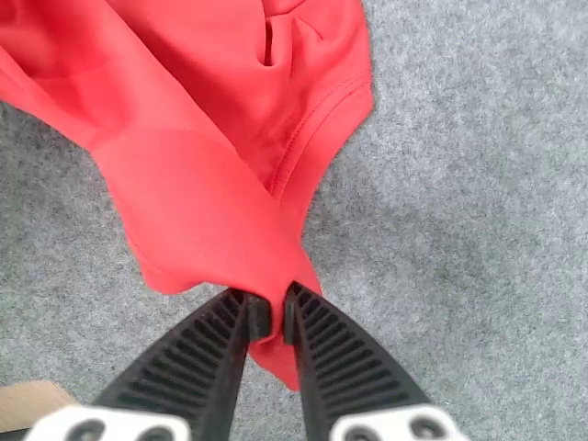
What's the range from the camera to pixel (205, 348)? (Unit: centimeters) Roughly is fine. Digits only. 10
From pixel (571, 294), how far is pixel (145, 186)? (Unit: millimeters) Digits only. 307
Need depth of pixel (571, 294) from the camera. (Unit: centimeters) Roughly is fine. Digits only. 31
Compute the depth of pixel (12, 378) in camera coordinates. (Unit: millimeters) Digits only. 252
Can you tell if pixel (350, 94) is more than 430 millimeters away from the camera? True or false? False.
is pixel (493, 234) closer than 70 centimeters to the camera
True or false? True.
